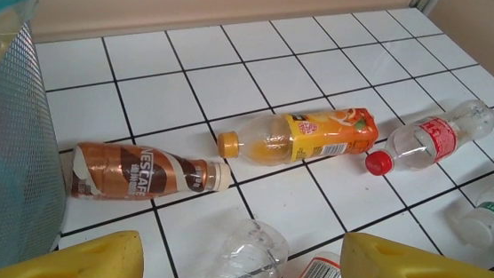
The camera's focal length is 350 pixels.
- In the image, which direction should the orange-juice bottle seen at column 270, row 140 be nudged to increase its distance from the red cap seen at column 378, row 162, left or right?
(A) right (B) left
- (B)
- If a robot misplaced the red cap seen at column 378, row 162 onto the orange-juice bottle seen at column 270, row 140's location, which direction in the image fixes it, right or left?
(A) left (B) right
- (B)
